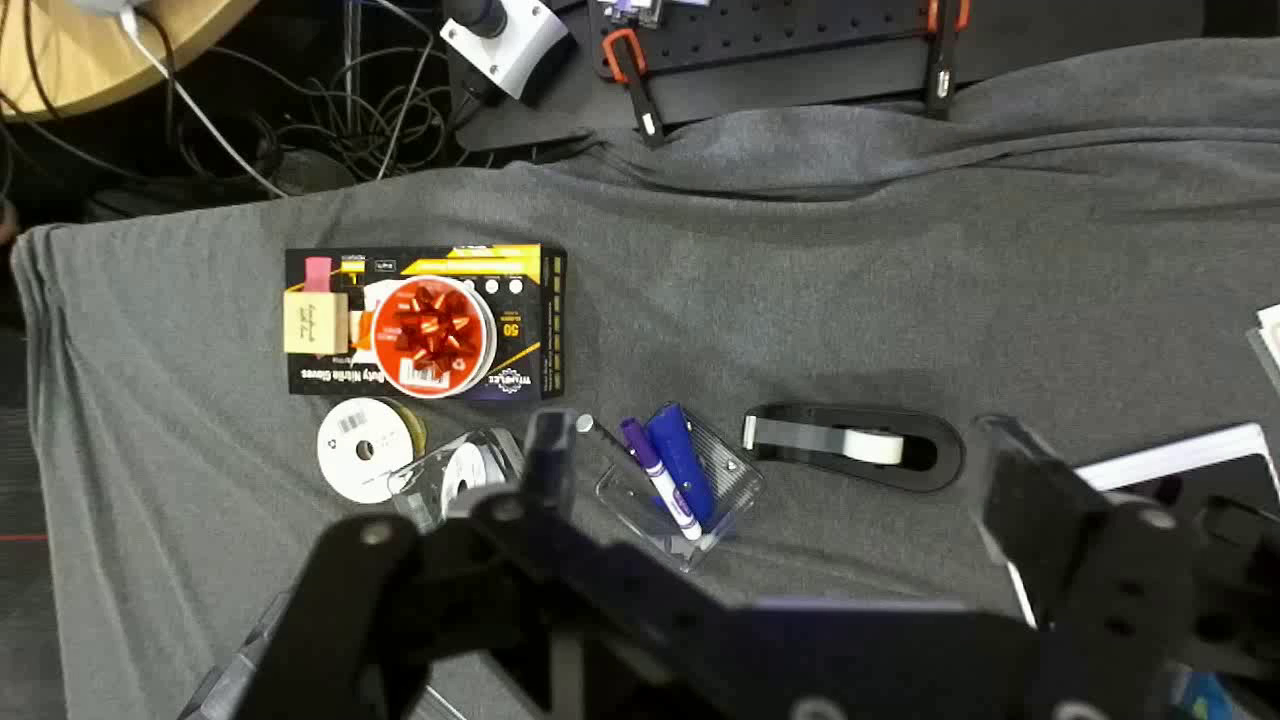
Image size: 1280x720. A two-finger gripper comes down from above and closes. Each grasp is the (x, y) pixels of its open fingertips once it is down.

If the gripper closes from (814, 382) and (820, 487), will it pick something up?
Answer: Yes

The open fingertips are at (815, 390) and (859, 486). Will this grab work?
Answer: Yes

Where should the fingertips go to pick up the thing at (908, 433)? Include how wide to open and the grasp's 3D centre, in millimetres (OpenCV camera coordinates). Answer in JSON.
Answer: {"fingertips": [[837, 483], [849, 389]], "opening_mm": 76, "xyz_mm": [160, 59, 582]}

